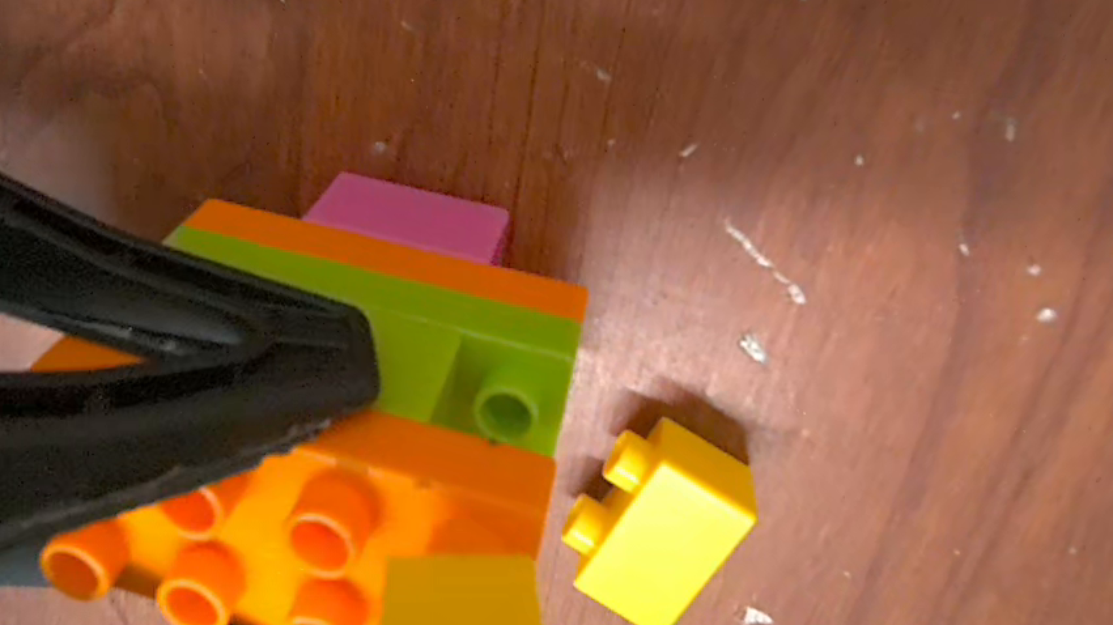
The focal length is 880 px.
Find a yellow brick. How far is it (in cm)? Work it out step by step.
Position in the image: (659, 536)
Edges: (605, 604), (710, 445)
Size in pixels = sqrt((710 - 605)^2 + (604 - 445)^2) = 191 px
Actual size: about 3.4 cm
Depth = focal length * actual size / size in pixels = 880 * 3.4 / 191 = 15.7 cm
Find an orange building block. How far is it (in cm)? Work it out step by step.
Position in the image: (275, 547)
Edges: (169, 619), (552, 464)
Size in pixels = sqrt((552 - 169)^2 + (619 - 464)^2) = 413 px
Actual size: about 5.3 cm
Depth = focal length * actual size / size in pixels = 880 * 5.3 / 413 = 11.3 cm
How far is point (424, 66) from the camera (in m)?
0.15
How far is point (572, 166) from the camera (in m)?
0.15
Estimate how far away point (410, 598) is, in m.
0.09
